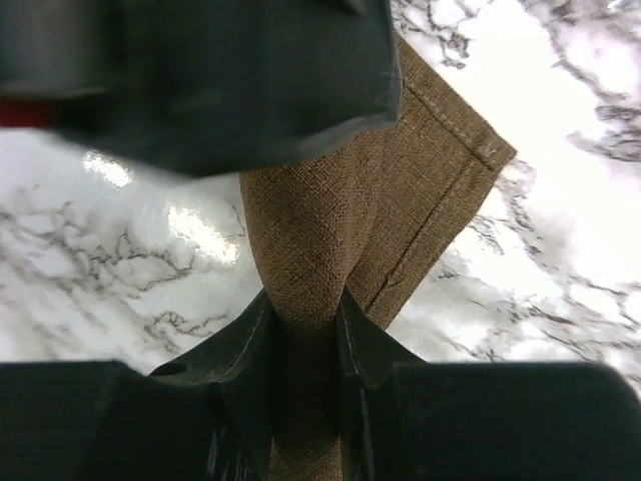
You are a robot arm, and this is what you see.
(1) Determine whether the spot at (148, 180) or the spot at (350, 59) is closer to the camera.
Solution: The spot at (350, 59)
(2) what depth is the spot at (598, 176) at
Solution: 152 mm
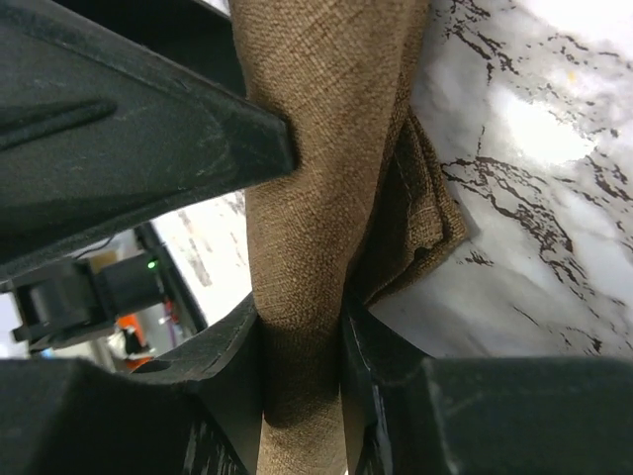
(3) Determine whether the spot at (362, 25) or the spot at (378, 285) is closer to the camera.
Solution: The spot at (362, 25)
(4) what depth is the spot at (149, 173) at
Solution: 79 mm
